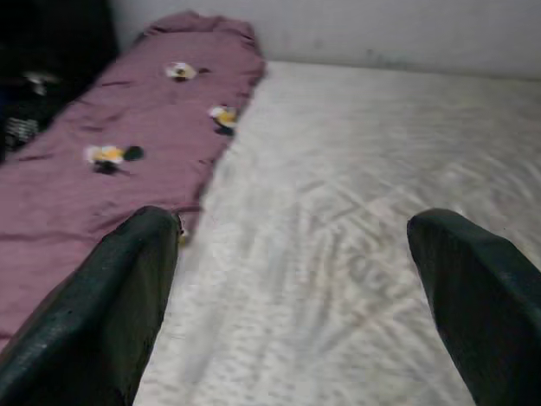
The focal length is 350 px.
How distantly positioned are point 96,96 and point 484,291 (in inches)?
45.18

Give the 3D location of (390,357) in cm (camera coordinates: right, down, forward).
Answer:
(16.1, 20.7, 47.5)

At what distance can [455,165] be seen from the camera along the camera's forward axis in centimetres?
82.3

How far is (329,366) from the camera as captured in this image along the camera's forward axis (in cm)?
46.6

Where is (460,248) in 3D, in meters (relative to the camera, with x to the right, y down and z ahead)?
(0.042, 0.010, 0.078)

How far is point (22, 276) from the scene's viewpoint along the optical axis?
543 mm

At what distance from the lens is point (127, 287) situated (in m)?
0.067

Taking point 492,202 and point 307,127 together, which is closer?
point 492,202

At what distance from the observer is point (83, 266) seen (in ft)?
0.221

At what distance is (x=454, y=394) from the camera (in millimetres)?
441

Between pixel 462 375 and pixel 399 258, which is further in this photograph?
pixel 399 258

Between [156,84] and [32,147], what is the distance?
0.394 metres

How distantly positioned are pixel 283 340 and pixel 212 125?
588 millimetres

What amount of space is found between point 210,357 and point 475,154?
76.9 cm

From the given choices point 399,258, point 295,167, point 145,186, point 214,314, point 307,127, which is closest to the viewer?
point 214,314

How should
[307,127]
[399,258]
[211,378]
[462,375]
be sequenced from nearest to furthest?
[462,375]
[211,378]
[399,258]
[307,127]

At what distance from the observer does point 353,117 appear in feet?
3.264

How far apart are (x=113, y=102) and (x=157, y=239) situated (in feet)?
3.384

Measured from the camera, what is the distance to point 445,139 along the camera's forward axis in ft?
2.993

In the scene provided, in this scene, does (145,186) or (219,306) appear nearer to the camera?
(219,306)

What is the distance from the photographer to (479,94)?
1127 millimetres

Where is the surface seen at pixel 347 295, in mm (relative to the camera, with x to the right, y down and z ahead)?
(119, 144, 550)

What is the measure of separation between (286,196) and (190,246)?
222mm
